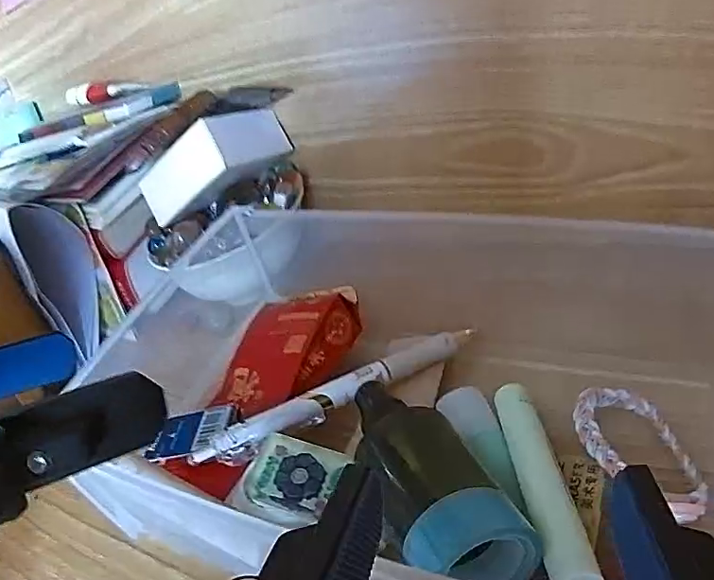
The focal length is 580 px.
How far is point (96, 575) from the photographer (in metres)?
0.244

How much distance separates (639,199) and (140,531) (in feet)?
1.043

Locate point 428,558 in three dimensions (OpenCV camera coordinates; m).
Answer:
(0.018, 0.076, 0.153)

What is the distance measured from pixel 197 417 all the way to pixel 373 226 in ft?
0.392

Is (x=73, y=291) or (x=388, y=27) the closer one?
(x=388, y=27)

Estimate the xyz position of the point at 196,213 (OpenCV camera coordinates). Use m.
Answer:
(-0.103, -0.049, 0.361)

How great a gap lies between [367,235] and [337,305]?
0.038 metres

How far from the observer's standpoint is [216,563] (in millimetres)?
225

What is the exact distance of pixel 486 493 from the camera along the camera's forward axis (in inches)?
6.36

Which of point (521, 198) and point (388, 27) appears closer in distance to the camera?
point (388, 27)

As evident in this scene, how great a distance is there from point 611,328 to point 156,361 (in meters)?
0.213

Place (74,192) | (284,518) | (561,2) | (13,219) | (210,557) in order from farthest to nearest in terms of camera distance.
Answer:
(74,192), (13,219), (561,2), (210,557), (284,518)

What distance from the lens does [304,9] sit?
32.1 centimetres

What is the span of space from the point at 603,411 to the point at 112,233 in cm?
31.0

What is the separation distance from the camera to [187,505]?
0.167 meters

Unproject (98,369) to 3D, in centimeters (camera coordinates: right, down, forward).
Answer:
(-11.5, 3.2, 23.9)

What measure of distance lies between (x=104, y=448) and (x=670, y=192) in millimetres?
298

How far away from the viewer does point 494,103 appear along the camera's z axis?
30.8cm

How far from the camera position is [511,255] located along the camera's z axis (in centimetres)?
24.7

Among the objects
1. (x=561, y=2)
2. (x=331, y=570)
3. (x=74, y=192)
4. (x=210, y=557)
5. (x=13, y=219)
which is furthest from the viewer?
(x=74, y=192)

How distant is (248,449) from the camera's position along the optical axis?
227mm

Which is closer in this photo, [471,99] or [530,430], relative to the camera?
[530,430]

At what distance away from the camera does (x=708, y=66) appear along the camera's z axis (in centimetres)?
23.9
